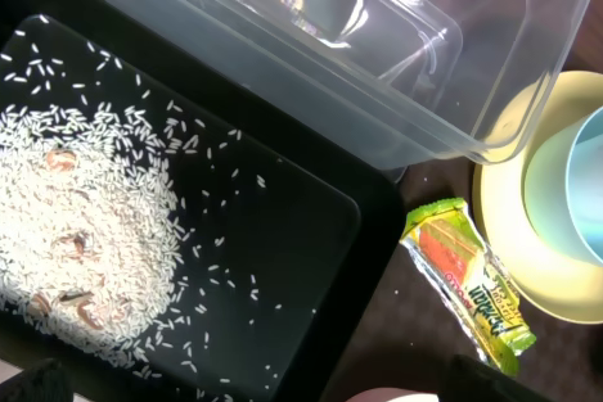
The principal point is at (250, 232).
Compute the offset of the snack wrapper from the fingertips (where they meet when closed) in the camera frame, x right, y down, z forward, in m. (0.146, -0.014, 0.200)
